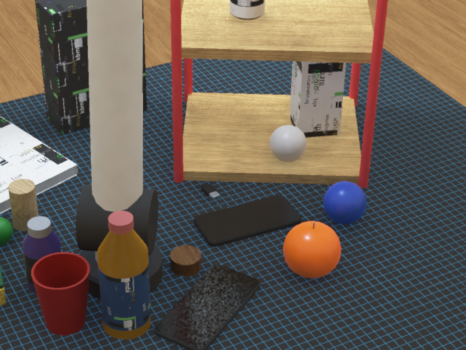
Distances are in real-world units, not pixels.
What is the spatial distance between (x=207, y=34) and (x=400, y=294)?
46.3cm

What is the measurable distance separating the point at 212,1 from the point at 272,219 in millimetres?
357

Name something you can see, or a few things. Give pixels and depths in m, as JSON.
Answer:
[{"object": "USB stick", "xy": [210, 191], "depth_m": 1.575}, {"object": "phone", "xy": [247, 220], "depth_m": 1.516}]

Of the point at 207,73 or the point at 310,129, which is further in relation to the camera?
the point at 207,73

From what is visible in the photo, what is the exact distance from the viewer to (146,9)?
394.2 cm

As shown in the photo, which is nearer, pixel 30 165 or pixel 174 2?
pixel 174 2

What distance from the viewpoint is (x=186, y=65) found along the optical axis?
1761mm

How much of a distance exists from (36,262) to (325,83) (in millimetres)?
568

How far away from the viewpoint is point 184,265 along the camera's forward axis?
1.41 m

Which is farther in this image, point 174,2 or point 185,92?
point 185,92

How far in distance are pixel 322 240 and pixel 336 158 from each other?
280 mm

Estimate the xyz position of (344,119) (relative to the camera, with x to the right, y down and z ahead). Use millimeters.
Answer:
(185, -93, 1734)

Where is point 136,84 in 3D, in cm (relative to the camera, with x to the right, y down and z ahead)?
(-11.7, -11.0, 126.7)

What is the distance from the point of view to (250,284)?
55.13 inches

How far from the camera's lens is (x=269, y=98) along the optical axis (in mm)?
1785

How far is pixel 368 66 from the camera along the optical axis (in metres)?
1.92

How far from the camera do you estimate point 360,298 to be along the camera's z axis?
4.567 ft

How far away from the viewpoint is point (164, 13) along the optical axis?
12.840 feet
